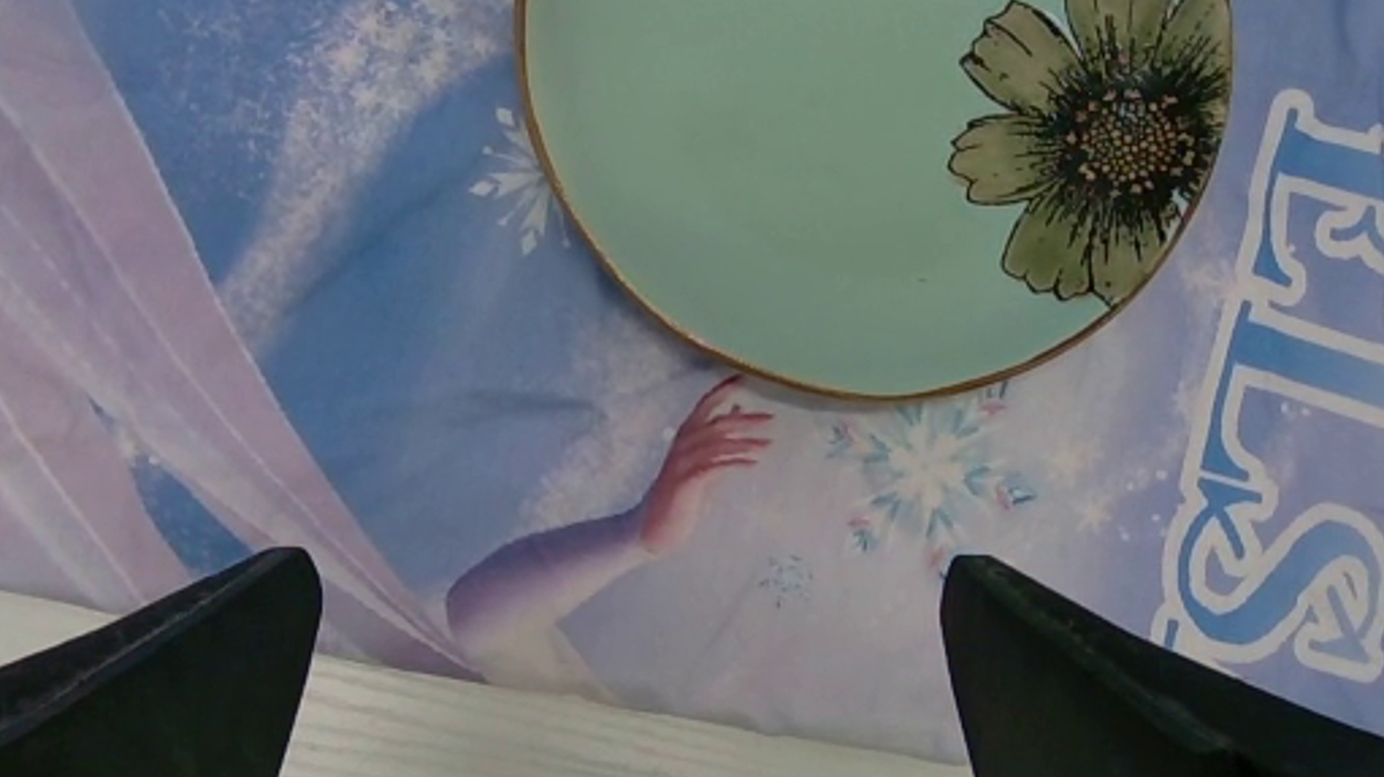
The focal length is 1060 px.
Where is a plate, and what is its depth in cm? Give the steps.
Position in the image: (876, 55)
Edge pixels: (524, 92), (1228, 92)
Apparent size = 1228 - 524 = 704 px
Actual size: about 19.5 cm
Distance from the camera = focal length * actual size / apparent size = 1060 * 19.5 / 704 = 29.4 cm
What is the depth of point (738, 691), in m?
0.297
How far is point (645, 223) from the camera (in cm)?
28.8
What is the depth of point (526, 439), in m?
0.289
